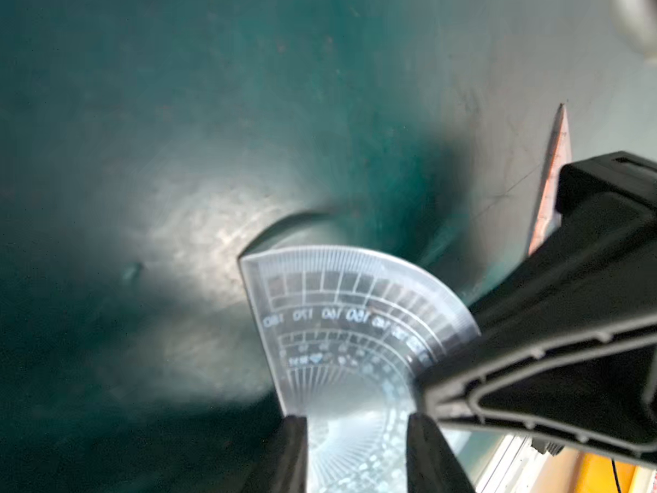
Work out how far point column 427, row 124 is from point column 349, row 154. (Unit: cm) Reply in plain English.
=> Point column 427, row 124 and point column 349, row 154 sit about 3.1 cm from each other.
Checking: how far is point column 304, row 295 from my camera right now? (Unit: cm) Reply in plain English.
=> From the lens, point column 304, row 295 is about 8.5 cm away.
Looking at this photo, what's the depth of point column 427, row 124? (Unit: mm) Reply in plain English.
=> The depth of point column 427, row 124 is 103 mm.
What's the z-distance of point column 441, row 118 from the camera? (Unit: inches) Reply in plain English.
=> The depth of point column 441, row 118 is 4.2 in.
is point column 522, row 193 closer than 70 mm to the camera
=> nope
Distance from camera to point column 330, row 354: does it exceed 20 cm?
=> nope
